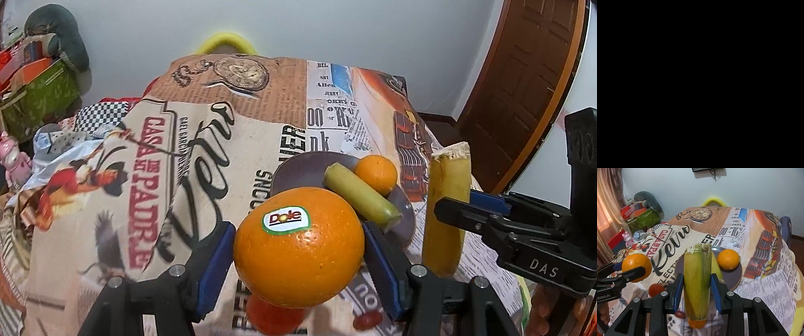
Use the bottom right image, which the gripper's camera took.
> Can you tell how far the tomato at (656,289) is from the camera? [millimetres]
208
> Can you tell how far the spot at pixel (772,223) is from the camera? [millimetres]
353
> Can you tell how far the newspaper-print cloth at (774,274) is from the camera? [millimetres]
208
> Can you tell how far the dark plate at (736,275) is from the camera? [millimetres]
232
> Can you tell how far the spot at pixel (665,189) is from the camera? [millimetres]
1141
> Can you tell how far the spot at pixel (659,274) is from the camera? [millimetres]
286
